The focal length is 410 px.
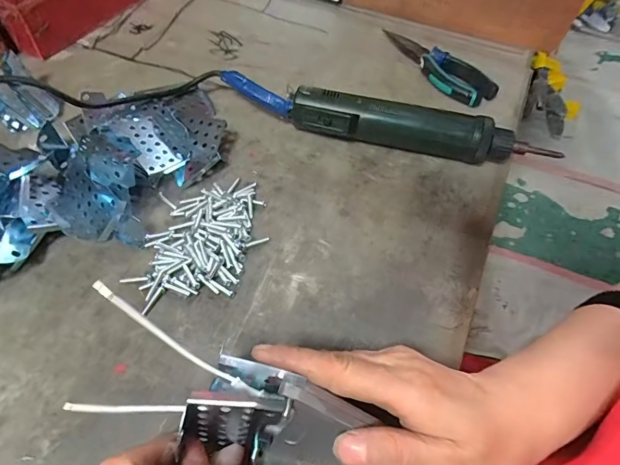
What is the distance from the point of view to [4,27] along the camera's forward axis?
427mm

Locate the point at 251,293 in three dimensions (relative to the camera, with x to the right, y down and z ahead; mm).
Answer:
(-43, 45, 301)

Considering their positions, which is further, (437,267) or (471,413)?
(437,267)

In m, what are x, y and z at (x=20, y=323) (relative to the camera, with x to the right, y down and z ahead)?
(-0.197, 0.062, 0.277)

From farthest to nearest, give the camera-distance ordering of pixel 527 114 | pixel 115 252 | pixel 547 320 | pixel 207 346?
pixel 527 114 → pixel 547 320 → pixel 115 252 → pixel 207 346

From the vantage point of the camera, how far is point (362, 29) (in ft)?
1.74

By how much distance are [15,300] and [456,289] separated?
32.0 centimetres

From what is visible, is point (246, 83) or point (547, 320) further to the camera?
point (547, 320)

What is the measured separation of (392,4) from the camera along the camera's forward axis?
541 mm

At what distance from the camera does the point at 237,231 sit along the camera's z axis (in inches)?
12.70

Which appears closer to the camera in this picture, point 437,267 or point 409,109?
point 437,267

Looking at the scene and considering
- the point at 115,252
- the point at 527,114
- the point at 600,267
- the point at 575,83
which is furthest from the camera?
the point at 575,83

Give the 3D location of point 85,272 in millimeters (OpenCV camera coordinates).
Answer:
(-167, 30, 303)

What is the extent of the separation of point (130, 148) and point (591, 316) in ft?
1.24

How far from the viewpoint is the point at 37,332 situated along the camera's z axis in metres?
0.28

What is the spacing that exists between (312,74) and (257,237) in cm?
22.6

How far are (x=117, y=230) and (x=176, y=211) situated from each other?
4.7 cm

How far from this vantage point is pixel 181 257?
0.31 metres

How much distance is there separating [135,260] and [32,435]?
0.407 feet

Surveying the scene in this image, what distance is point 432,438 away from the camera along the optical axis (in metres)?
0.20

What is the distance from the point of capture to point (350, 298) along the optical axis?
0.30m

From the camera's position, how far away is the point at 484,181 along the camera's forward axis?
0.38m

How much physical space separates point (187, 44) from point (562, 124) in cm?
159.8
